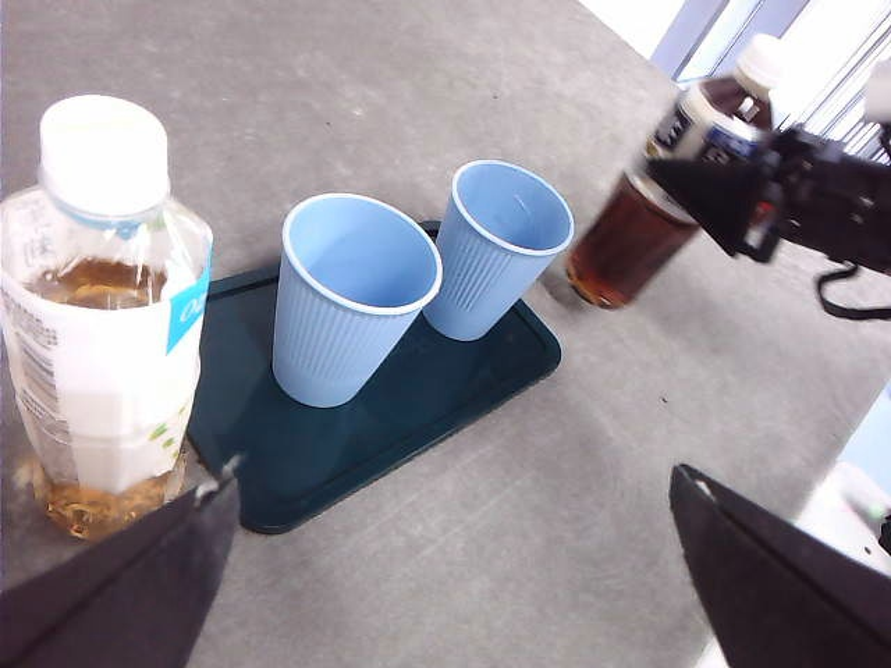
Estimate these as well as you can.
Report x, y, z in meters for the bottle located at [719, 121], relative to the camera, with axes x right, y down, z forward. (0.166, -0.135, 0.401)
